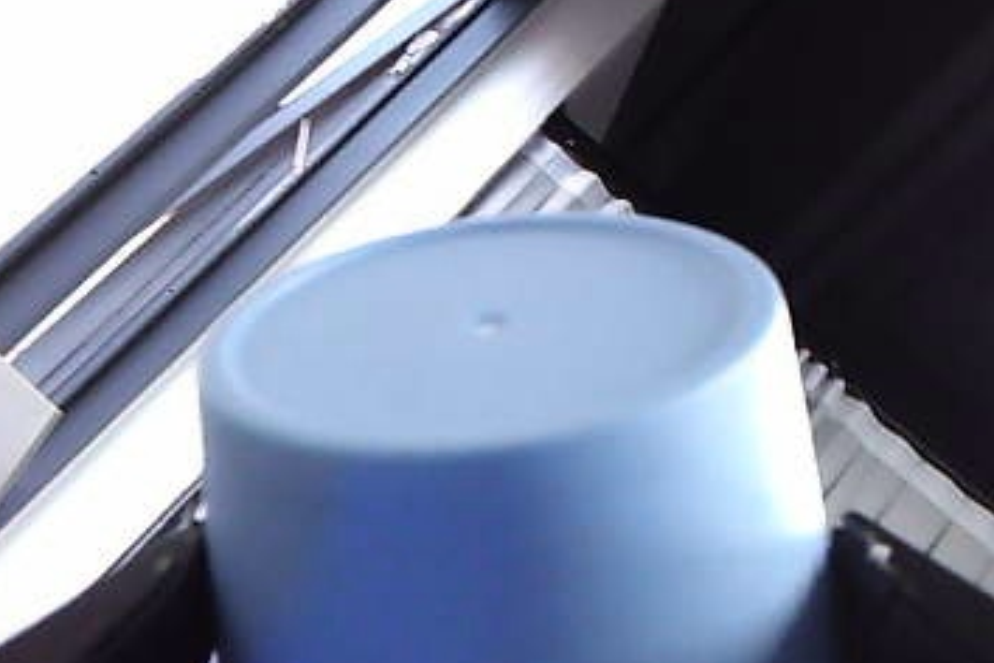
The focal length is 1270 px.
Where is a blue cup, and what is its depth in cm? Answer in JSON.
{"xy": [518, 532], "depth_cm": 9.9}
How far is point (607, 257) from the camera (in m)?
0.126
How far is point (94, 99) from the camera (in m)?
1.537
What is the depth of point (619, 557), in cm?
10.1
